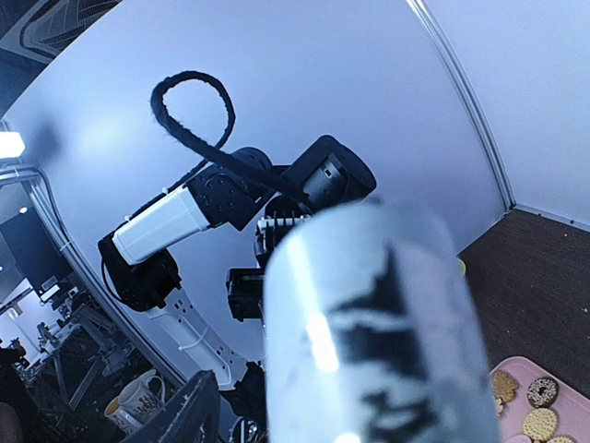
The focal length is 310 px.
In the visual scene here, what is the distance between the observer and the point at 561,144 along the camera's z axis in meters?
0.46

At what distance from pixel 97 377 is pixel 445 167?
4.01 meters

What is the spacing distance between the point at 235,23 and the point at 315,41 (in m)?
0.18

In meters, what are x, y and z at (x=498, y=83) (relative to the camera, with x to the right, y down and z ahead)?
(0.433, -0.295, 0.543)

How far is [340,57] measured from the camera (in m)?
0.61

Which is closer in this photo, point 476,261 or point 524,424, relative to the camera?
point 524,424

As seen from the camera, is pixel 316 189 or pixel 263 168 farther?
pixel 263 168

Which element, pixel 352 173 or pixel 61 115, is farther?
pixel 61 115

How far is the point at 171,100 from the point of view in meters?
0.59

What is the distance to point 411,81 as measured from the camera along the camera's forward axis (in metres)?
0.64

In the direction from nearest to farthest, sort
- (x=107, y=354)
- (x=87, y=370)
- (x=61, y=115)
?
(x=61, y=115)
(x=107, y=354)
(x=87, y=370)

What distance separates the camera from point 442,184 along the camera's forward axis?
70.5 cm

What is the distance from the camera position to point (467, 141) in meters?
0.69

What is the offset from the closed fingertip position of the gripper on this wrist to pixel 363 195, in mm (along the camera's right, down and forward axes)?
(54, -75, 174)

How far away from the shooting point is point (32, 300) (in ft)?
9.25

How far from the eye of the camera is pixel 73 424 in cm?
217.9

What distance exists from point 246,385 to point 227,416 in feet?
0.73

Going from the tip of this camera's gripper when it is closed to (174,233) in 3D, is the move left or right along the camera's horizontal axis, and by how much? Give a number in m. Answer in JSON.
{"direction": "left", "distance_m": 0.147}

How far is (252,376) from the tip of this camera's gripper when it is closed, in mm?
474

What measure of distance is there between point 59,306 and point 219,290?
4.03 meters

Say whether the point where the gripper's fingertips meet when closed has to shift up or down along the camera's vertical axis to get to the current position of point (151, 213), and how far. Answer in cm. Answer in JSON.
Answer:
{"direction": "up", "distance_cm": 6.1}

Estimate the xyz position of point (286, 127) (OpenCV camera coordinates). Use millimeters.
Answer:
(-28, -191, 636)

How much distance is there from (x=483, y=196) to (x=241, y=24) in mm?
722

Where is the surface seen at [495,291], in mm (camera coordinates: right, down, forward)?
(380, 140, 515)

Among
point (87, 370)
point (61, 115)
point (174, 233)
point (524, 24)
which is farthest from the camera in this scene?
point (87, 370)

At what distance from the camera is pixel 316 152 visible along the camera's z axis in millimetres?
269

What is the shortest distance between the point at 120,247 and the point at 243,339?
45.8 cm
